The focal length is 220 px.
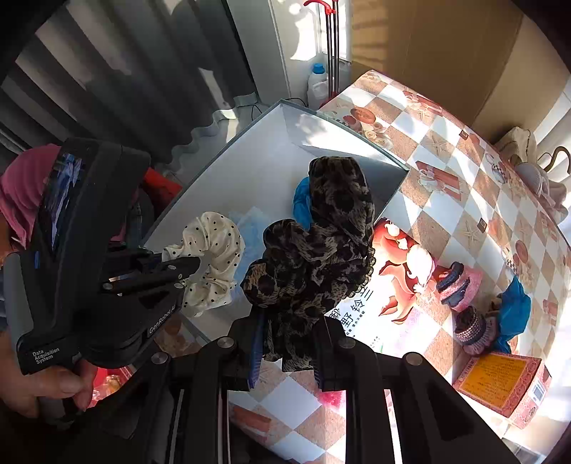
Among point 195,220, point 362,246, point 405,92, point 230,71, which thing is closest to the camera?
point 362,246

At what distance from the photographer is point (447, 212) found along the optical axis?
285mm

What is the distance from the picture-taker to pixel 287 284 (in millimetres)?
98

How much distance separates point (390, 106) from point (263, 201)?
0.33 metres

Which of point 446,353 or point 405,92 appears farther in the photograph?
point 405,92

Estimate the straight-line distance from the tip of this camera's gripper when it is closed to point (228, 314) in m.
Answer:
0.19

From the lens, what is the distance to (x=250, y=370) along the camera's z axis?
68 millimetres

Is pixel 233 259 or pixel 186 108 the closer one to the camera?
pixel 233 259

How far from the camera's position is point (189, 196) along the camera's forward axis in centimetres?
26.6

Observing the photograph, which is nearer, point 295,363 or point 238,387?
point 238,387

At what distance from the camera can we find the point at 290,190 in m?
0.33

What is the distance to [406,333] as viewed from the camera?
0.25m

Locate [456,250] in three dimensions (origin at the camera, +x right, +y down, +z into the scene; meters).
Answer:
(0.262, 0.010, 0.269)

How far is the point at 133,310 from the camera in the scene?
92mm

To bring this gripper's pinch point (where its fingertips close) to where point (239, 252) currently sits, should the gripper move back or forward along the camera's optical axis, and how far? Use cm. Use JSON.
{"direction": "forward", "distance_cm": 7.2}

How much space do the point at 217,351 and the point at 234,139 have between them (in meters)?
0.26

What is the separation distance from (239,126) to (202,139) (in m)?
0.23

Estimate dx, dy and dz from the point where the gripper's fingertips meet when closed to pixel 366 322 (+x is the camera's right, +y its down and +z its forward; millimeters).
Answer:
(81, 44, 78)

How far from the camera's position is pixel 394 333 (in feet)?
0.66

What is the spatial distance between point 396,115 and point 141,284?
0.47m

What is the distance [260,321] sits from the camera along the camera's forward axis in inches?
3.78

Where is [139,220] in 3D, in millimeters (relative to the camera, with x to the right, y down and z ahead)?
(-409, -67, 510)

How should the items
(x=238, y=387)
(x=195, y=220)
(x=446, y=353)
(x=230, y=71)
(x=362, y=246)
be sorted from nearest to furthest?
(x=238, y=387) → (x=362, y=246) → (x=195, y=220) → (x=446, y=353) → (x=230, y=71)

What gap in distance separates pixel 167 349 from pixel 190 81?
3.504ft

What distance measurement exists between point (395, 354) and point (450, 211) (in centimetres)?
23.8

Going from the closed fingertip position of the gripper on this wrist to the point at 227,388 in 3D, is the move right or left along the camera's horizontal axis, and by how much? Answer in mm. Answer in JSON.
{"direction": "left", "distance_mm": 22}

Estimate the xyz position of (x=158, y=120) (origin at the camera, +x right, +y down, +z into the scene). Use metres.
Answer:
(-0.603, -0.577, 0.784)
